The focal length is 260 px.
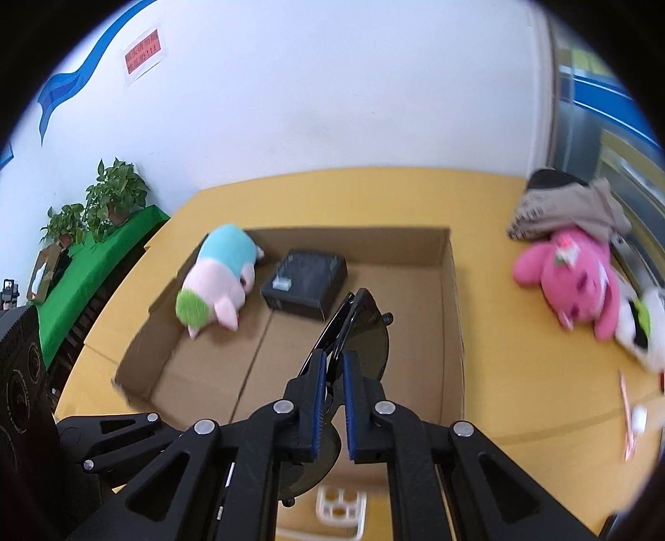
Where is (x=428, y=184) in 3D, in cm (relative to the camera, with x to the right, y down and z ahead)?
(26.9, -29.6, 65.1)

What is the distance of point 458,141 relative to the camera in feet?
2.137

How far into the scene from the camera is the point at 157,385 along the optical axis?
32.3 cm

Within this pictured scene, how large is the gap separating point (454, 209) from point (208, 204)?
0.801 metres

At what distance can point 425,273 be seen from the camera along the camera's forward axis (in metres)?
0.405

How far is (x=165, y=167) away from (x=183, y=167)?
0.117 metres

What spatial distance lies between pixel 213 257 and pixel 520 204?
2.080 ft

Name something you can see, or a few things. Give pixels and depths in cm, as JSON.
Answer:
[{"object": "pastel plush", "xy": [220, 279], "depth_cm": 34.8}, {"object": "cardboard box", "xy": [451, 266], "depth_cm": 31.1}]

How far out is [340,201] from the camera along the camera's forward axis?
63.6 centimetres

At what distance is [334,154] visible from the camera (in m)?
0.780

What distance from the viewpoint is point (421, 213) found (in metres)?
0.546

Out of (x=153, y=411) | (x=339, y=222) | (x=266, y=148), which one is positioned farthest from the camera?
(x=266, y=148)

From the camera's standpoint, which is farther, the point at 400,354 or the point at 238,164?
the point at 238,164

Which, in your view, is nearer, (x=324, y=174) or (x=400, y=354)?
(x=400, y=354)

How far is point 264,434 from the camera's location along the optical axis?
0.211ft

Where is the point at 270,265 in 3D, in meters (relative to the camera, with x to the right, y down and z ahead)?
(-0.120, -0.044, 0.474)

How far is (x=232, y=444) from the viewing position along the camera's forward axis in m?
0.064

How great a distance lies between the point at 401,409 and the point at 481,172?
894mm
